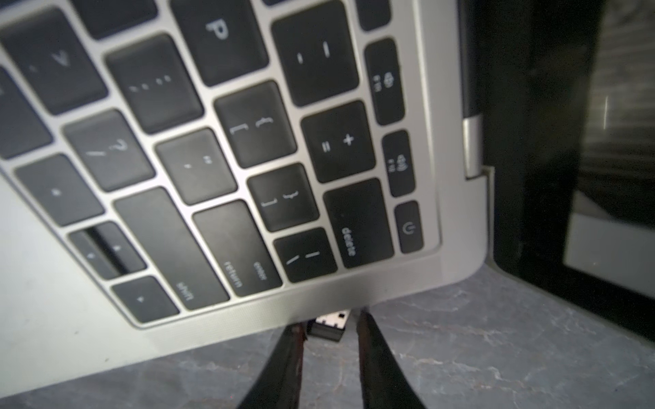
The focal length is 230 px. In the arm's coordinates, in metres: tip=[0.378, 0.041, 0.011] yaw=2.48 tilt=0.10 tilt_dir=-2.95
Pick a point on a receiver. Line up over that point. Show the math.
Receiver: pixel (328, 327)
Where the gripper would land: (330, 329)
Error right in the image ≈ -0.002 m
Error up in the image ≈ 0.004 m
Image right, in the arm's axes = (cos(yaw), sin(yaw)) = (cos(2.48), sin(2.48)) = (-0.789, 0.614)
Image up, in the arm's axes = (-sin(yaw), cos(yaw)) = (-0.614, -0.789)
Move = error right × image right + error up × image up = -0.002 × (-0.789, 0.614) + 0.004 × (-0.614, -0.789) = (-0.001, -0.004) m
Goal = tip + move = (0.378, 0.041) + (-0.001, -0.004) = (0.377, 0.037) m
Length of the move = √((-0.001)² + (-0.004)²) = 0.004 m
Lined up before the move (within 0.02 m)? 0.004 < 0.02, so yes
